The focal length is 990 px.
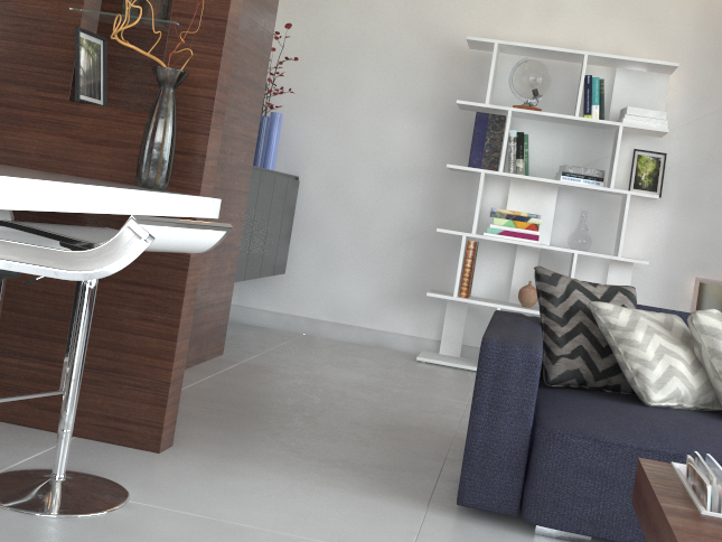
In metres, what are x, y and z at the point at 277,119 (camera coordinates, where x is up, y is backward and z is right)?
(0.89, -5.75, -0.49)

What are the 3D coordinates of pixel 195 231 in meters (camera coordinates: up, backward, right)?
(0.10, -2.37, -0.39)

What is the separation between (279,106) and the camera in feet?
18.8

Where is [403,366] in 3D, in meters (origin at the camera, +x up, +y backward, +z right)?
(-0.50, -5.25, 0.22)

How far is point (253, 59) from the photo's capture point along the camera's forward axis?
4.44m

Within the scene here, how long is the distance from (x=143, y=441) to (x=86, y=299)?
2.22ft

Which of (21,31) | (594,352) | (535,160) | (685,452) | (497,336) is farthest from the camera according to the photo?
(535,160)

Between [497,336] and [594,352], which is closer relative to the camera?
[497,336]

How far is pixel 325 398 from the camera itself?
412cm

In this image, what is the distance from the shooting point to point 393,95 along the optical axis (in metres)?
5.76

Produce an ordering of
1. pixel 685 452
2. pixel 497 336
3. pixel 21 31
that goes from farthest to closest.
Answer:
pixel 21 31
pixel 497 336
pixel 685 452

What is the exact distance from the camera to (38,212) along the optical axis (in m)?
2.99

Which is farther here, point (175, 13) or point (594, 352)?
point (594, 352)

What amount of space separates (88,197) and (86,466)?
3.03ft

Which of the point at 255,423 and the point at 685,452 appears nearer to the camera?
the point at 685,452

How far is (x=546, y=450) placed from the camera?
2.68m

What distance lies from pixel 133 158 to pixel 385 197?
2.98m

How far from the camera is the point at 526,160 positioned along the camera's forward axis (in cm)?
543

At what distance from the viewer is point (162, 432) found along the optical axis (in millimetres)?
2945

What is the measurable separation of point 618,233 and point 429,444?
235cm

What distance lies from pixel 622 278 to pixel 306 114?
207 cm

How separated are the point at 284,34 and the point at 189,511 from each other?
3.92 meters

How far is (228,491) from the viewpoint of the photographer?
8.85ft
